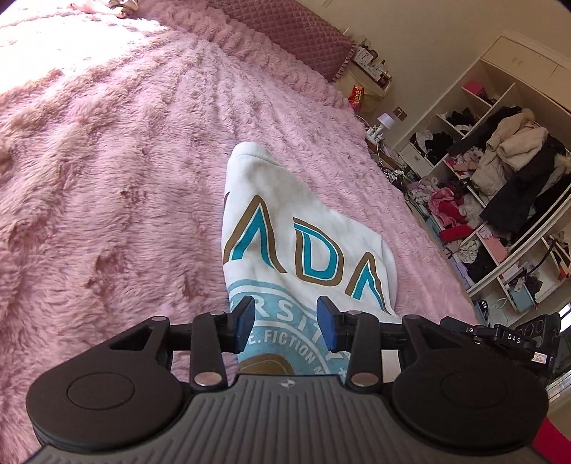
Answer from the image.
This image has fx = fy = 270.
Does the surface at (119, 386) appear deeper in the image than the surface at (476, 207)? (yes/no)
no
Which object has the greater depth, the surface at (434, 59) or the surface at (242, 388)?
the surface at (434, 59)
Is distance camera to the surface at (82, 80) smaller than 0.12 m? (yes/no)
no
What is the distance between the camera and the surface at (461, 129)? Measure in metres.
2.14 m
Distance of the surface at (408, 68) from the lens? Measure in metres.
1.95 m
